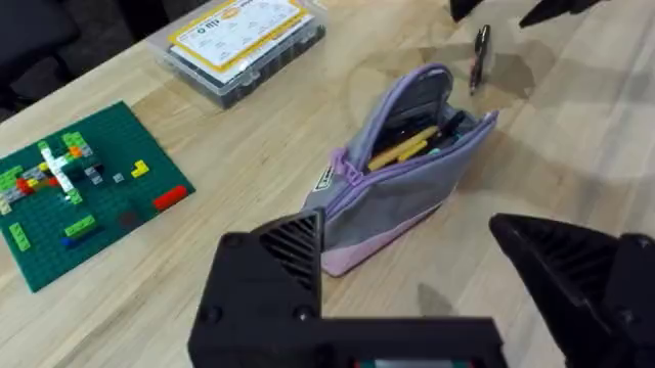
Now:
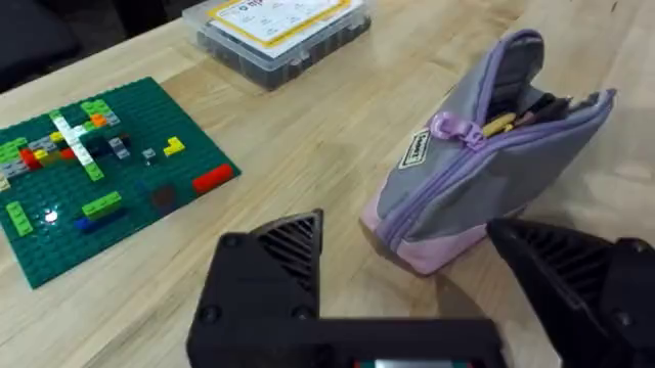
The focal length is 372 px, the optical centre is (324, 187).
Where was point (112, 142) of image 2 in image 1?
[87, 171]
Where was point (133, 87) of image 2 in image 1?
[107, 112]
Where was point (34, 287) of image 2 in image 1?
[33, 292]
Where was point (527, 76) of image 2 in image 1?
[442, 95]
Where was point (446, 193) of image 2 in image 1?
[339, 219]
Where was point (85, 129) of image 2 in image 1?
[65, 160]
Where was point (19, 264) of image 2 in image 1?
[22, 273]
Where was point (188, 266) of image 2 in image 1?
[149, 272]
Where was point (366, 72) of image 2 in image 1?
[315, 84]
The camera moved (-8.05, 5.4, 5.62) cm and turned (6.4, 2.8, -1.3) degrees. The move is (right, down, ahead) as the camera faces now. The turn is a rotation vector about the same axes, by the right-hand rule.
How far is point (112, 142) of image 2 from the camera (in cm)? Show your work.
Same point in image 1: (87, 171)
Lens distortion: small
With the camera's turn undone = (87, 171) rotated by (-6.4, -2.8, 1.3) degrees = (60, 207)
Shift in y = 207 - 142 = 65 px
Pixels from centre = 207 - 187 = 20 px
Depth = (focal length · move down - pixels from centre · move ahead) / shift = (372 · 5.4 - 20 · 5.62) / 65 = (2008.8 - 112.4) / 65 = 1896.4 / 65 = 29.2 cm
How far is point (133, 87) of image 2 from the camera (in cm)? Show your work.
Same point in image 1: (107, 112)
Lens distortion: small
With the camera's turn undone = (107, 112) rotated by (-6.4, -2.8, 1.3) degrees = (87, 148)
Shift in y = 148 - 87 = 61 px
Pixels from centre = 148 - 187 = -39 px
Depth = (focal length · move down - pixels from centre · move ahead) / shift = (372 · 5.4 - (-39) · 5.62) / 61 = (2008.8 - (-219.18)) / 61 = 2227.98 / 61 = 36.5 cm
